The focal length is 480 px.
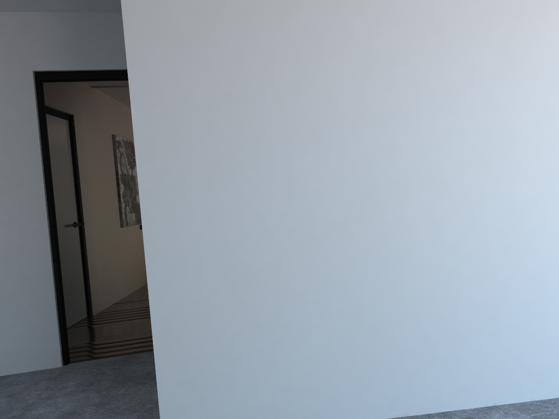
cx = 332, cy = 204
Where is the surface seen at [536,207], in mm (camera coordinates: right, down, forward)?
(972, 11, 2281)

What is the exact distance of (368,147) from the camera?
2.21 m

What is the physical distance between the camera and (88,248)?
5018 millimetres

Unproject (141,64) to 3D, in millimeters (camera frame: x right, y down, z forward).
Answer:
(-840, -618, 2118)

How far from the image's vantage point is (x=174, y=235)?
2.14m

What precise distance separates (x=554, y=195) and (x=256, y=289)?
57.9 inches

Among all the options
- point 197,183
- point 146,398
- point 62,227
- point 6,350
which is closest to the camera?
point 197,183

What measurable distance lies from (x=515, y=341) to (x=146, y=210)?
1.81 meters

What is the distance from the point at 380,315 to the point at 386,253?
0.29 meters

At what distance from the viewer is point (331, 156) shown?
2194 millimetres

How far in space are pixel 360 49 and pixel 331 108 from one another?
30cm

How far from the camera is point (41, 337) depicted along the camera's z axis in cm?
337

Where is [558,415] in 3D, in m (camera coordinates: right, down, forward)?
(1.00, 0.94, 2.13)

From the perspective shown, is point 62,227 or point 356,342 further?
point 62,227

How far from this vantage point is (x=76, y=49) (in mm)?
3414

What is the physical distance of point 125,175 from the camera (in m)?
6.23

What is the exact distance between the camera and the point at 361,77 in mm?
2199

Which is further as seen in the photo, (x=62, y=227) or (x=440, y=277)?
(x=62, y=227)

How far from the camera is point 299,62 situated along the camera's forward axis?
85.6 inches

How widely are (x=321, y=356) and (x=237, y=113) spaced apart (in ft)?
3.84

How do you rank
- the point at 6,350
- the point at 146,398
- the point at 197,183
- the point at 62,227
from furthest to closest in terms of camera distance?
the point at 62,227
the point at 6,350
the point at 146,398
the point at 197,183

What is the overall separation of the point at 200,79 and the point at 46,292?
2222mm
